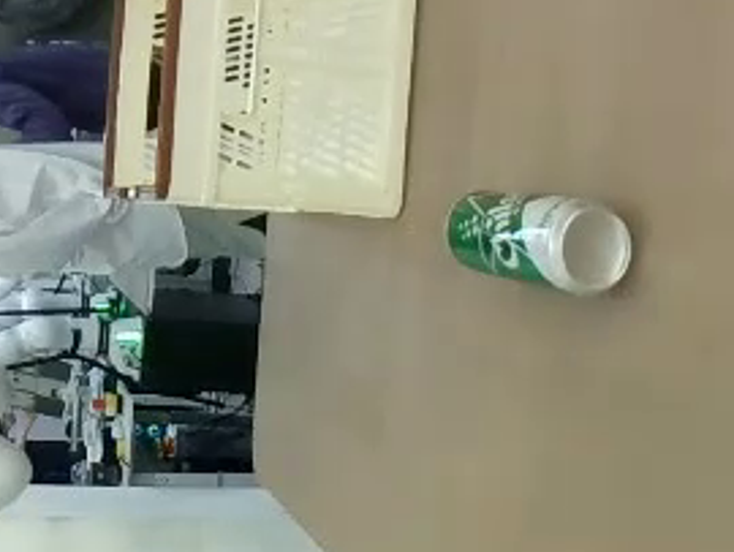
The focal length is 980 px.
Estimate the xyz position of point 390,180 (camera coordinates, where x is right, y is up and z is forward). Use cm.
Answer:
(2.0, 7.9, 81.0)

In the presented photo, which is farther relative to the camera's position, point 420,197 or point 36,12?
point 36,12

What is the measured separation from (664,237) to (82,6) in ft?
5.27

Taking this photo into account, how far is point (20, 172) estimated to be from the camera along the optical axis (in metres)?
1.89

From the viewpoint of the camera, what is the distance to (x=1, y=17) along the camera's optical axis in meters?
1.75

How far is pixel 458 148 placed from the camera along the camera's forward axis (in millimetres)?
729

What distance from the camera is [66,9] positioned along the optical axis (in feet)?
5.98

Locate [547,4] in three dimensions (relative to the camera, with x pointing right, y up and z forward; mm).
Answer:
(119, 179, 620)

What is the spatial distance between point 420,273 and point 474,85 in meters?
0.16

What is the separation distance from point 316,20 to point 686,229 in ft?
1.29

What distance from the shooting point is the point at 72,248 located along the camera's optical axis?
192.4 cm

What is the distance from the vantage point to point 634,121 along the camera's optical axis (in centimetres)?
53.1

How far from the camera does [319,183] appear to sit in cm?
78.8

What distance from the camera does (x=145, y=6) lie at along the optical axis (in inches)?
41.38

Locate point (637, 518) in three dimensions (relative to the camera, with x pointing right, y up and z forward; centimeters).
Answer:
(14.7, -12.5, 49.9)

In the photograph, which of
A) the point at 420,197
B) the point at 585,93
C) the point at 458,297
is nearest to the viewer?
the point at 585,93

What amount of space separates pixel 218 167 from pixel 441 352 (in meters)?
0.22

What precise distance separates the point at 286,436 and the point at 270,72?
45.4cm

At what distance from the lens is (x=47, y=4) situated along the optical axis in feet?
5.89

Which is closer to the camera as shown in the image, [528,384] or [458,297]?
[528,384]

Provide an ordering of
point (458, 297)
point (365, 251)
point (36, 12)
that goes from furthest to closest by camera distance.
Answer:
point (36, 12), point (365, 251), point (458, 297)

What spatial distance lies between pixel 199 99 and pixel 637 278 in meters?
0.38

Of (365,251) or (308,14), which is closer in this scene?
(308,14)
